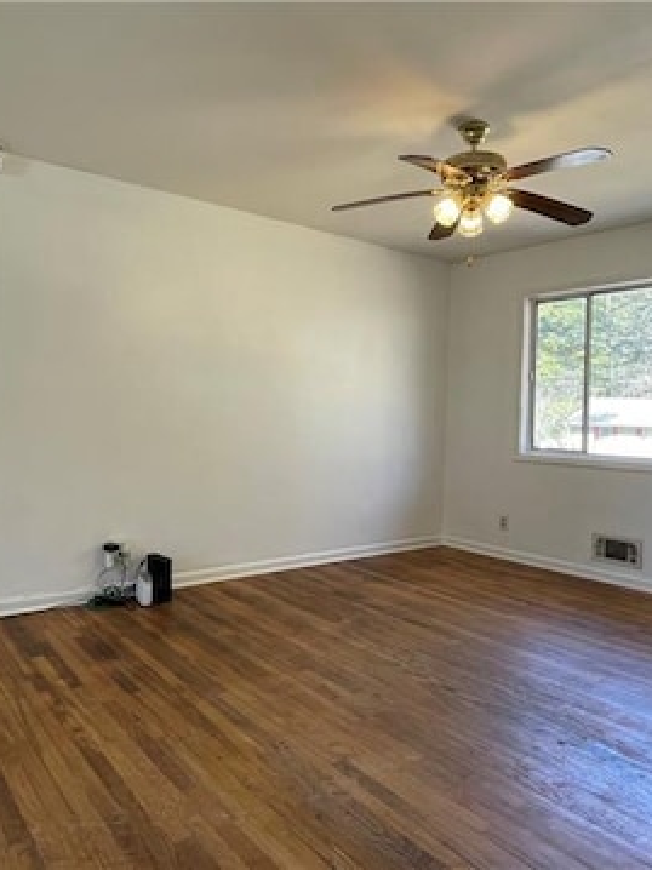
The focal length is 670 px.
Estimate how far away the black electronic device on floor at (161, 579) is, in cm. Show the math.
Edge pixels: (157, 553), (165, 603)
Physical size ≈ 30.4 cm
Size in pixels = √((165 − 157)² + (603 − 553)²) = 51 px
Depth = focal length × physical size / size in pixels = 670 × 30.4 / 51 = 399.4 cm
